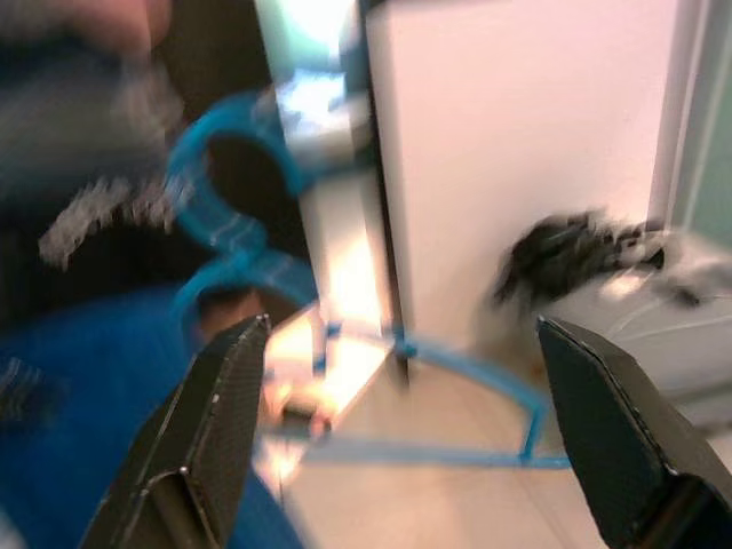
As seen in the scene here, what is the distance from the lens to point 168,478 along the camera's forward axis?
66 millimetres

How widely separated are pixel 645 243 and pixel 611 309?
0.664ft

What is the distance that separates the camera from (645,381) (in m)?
0.082

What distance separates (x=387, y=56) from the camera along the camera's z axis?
94.0cm

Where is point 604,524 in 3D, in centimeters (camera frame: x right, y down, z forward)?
(4.2, 4.5, 8.1)

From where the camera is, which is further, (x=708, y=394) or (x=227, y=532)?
(x=708, y=394)

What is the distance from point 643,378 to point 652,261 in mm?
1093

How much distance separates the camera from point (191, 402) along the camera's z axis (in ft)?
0.259

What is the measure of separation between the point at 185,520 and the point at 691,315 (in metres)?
1.043

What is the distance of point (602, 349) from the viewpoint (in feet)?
0.293

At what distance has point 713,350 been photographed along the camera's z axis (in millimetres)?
827

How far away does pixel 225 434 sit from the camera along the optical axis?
78 millimetres

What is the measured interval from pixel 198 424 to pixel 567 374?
71 millimetres

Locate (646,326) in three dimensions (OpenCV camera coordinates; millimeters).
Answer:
(533, 114, 879)

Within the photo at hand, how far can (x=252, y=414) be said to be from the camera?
0.307 ft

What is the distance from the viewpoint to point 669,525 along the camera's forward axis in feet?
0.218

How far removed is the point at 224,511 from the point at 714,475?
75mm

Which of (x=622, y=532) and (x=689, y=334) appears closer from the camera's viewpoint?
(x=622, y=532)

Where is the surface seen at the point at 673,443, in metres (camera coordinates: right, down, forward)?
(0.046, 0.027, 0.070)

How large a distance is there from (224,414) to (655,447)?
6.9cm

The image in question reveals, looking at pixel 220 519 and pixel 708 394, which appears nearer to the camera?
pixel 220 519
